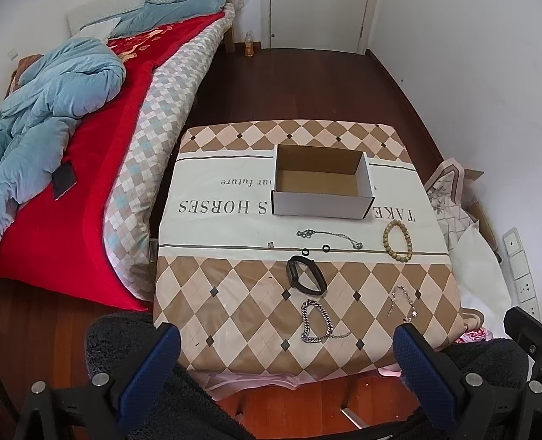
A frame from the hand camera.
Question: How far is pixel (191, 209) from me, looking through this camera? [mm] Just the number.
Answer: 497

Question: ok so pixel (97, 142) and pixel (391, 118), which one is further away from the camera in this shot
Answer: pixel (391, 118)

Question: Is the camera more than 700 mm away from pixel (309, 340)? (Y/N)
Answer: N.

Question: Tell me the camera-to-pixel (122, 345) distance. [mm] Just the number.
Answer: 285

